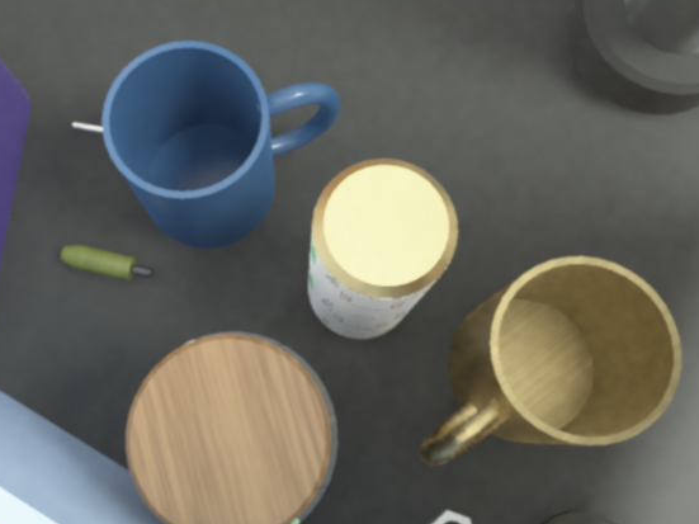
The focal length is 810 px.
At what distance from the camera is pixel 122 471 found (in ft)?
1.27

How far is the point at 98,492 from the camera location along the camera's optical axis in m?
0.31

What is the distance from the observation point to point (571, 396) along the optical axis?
419 mm

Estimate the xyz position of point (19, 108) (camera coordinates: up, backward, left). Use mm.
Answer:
(83, -421, 177)

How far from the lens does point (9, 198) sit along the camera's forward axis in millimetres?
421

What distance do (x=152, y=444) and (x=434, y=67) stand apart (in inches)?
10.67

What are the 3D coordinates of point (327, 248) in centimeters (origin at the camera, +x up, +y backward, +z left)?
(0.5, -29.4, 0.8)

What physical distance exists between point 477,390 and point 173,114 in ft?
0.67

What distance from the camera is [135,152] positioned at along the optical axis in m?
0.39

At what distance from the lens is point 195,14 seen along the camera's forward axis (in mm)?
454

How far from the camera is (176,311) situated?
0.42 metres

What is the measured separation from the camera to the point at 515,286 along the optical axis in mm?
336

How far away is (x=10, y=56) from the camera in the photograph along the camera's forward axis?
0.44 m

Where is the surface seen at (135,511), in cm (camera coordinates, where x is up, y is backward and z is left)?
(-9.8, -31.5, 8.4)
